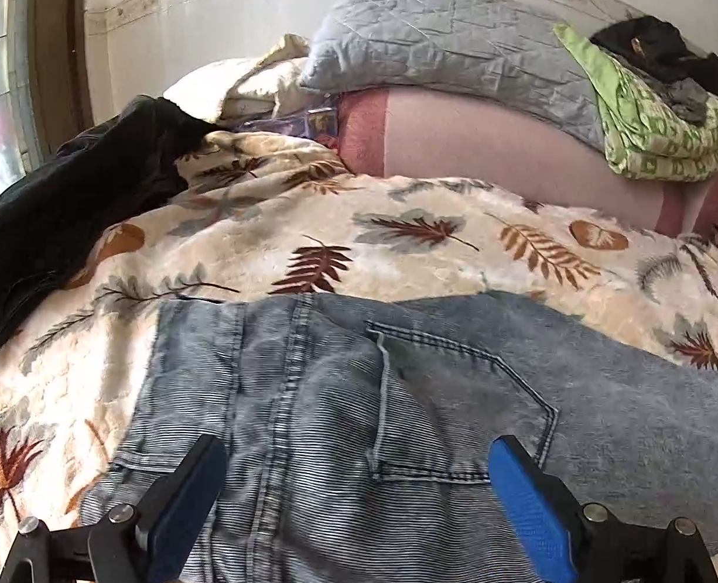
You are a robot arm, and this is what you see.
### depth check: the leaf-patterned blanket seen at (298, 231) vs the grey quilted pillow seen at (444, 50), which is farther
grey quilted pillow

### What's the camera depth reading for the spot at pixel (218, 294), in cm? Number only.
30.0

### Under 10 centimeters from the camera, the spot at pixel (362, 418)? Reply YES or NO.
NO

